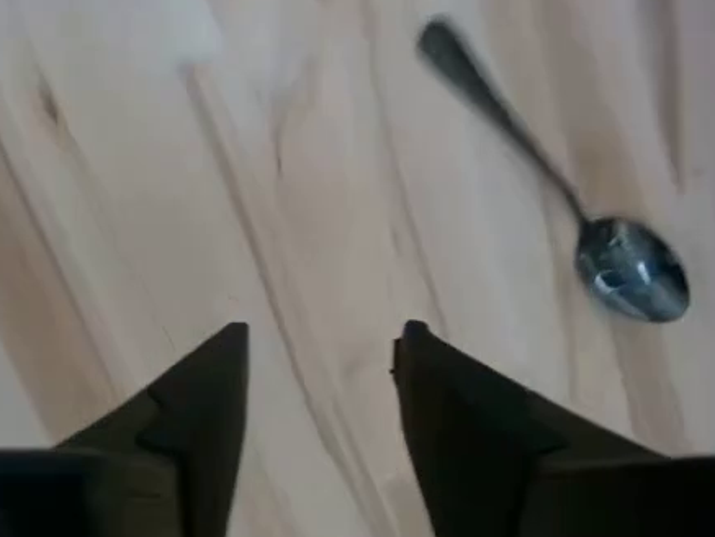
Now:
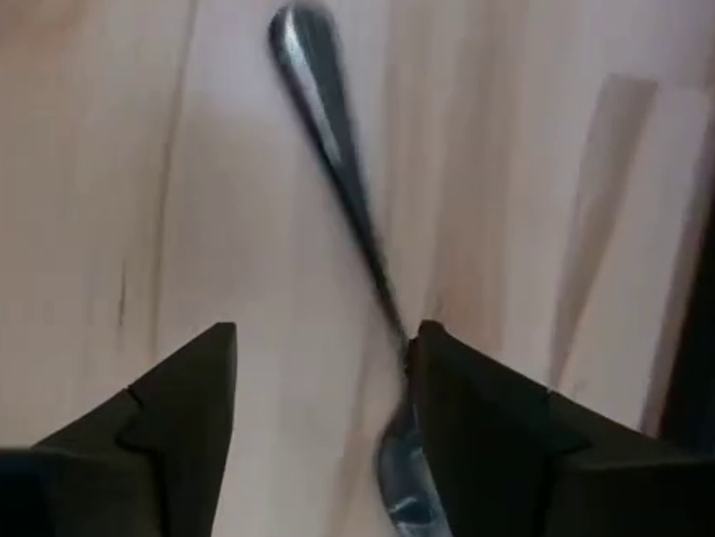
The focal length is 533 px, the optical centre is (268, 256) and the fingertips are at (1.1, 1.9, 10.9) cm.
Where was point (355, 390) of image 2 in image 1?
[545, 227]
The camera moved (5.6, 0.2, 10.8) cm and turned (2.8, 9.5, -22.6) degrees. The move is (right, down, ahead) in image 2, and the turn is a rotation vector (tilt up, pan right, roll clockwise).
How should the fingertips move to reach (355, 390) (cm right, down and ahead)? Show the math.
In image 1: (545, 227)
Lens distortion: small
With the camera's turn undone = (545, 227) rotated by (-2.8, -9.5, 22.6) degrees = (429, 339)
Disparity in x = 429 - 355 = 74 px
Pixels from centre = 429 - 268 = 161 px
Depth = (focal length * move right - pixels from centre * move ahead) / disparity = (533 * 5.6 - 161 * 10.8) / 74 = (2984.8 - 1738.8) / 74 = 1246 / 74 = 16.8 cm
Right of the camera = (x - centre x) * depth / focal length = (355 - 268) * 16.8 / 533 = 2.7 cm
Down from the camera = (y - centre y) * depth / focal length = (390 - 256) * 16.8 / 533 = 4.2 cm
From the fingertips = (right, down, depth) - fingertips = (2.7, 4.2, 16.8) - (1.1, 1.9, 10.9) = (1.6, 2.3, 5.9) cm
Between the fingers? no
